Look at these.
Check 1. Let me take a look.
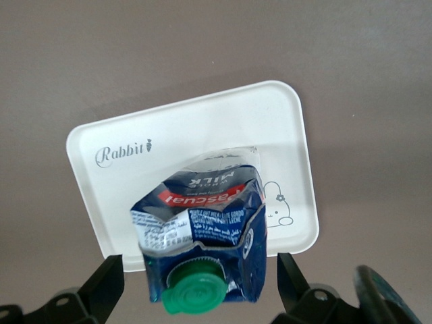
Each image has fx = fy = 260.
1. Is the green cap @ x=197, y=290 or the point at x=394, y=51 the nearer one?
The green cap @ x=197, y=290.
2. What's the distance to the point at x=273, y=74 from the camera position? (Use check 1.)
0.301 m.
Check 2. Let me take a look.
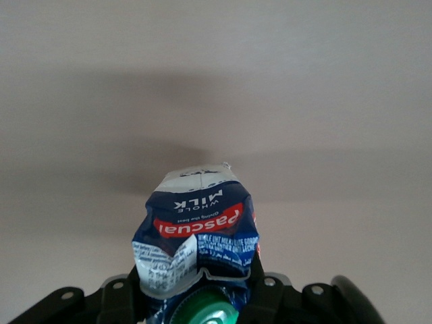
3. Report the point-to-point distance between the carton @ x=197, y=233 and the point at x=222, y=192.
0.038 m.
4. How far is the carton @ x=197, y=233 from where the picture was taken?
0.114 m.
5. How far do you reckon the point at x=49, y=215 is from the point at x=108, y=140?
0.168 m.
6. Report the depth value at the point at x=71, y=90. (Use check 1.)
0.341 m.
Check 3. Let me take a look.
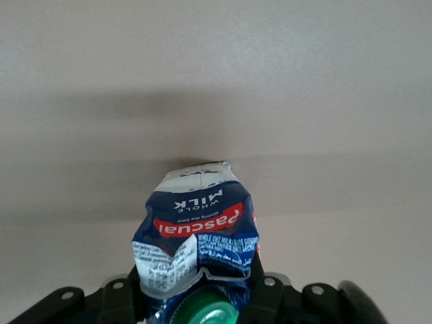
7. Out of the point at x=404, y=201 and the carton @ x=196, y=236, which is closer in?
The carton @ x=196, y=236.
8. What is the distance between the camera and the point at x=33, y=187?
0.313 m.
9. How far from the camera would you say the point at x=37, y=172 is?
0.307 m.
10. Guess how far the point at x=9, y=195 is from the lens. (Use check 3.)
0.315 m.
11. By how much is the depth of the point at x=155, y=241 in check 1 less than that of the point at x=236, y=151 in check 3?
0.172 m.
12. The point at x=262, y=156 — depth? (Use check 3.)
0.313 m.
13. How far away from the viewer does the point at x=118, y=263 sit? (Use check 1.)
0.142 m.
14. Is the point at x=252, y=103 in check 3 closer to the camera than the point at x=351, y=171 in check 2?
Yes.
